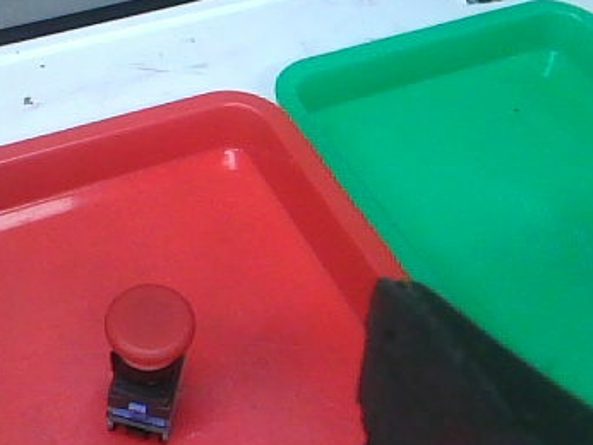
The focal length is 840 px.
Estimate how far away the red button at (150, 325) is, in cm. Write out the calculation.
True size ≈ 3.6 cm
Opposite edges: (119, 294), (180, 355)
Size in pixels = √((180 - 119)² + (355 - 294)²) = 86 px
Distance = focal length · true size / size in pixels = 840 · 3.6 / 86 = 35.2 cm
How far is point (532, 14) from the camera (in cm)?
61.4
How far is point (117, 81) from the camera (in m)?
0.57
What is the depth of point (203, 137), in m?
0.52
